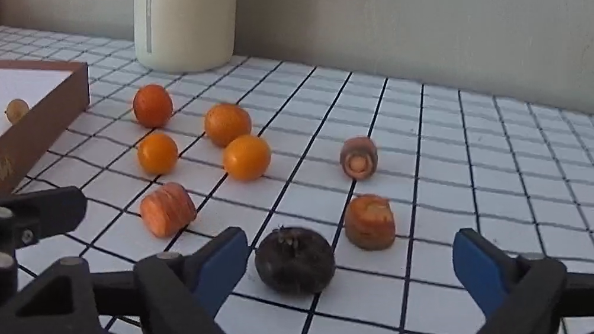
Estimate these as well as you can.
The small orange fruit at (246,160) is approximately 35 millimeters in width.
Comparing how far the small orange fruit at (246,160) and the dark round fruit at (292,259) are from the camera, the nearer is the dark round fruit.
The distance of the small orange fruit at (246,160) from the dark round fruit at (292,259) is about 112 millimeters.
